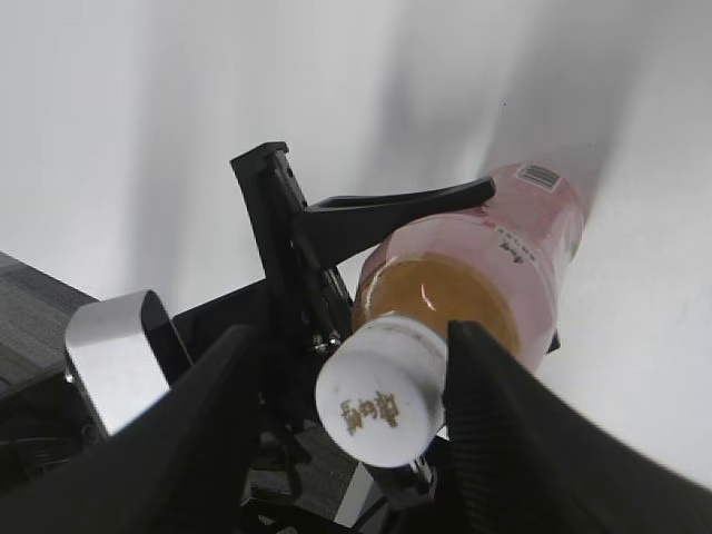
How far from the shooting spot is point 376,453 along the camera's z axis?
118 mm

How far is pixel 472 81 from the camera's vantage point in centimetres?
31.1

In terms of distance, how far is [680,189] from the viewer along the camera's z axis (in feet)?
0.90

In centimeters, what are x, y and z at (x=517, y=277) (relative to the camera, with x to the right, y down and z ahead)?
(4.4, 0.8, 14.9)

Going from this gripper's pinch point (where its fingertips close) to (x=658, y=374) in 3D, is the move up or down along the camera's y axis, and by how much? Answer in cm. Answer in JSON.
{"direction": "down", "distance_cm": 4.4}

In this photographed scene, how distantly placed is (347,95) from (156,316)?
0.23 meters

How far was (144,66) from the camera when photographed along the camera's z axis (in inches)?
16.84

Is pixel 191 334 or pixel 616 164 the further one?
pixel 616 164

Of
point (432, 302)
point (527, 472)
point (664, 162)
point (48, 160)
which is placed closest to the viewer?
point (527, 472)

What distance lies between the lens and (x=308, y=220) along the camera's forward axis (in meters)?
0.20

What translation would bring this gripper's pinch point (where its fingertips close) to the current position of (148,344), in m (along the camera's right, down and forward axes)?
(-0.055, 0.001, 0.025)

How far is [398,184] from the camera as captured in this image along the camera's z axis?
0.35 metres

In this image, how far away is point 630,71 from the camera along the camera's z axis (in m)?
0.27

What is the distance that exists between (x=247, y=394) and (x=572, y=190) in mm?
223

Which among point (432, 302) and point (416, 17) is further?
point (416, 17)

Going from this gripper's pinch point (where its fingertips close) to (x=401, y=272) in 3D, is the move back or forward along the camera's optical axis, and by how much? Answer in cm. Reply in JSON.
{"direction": "forward", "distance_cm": 2.8}

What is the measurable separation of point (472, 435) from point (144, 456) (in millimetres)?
57

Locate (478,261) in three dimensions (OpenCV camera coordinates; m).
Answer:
(0.032, 0.004, 0.146)

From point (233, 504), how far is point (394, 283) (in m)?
0.07

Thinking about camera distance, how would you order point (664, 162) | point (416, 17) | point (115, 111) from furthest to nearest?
point (115, 111)
point (416, 17)
point (664, 162)

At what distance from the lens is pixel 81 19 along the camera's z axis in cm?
44.9

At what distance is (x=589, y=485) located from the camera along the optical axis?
64mm

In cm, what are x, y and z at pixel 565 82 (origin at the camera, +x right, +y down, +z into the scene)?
(10.9, -8.6, 28.8)

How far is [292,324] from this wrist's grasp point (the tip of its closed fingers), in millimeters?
86

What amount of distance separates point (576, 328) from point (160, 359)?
0.24 meters

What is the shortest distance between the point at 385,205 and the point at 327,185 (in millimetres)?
188
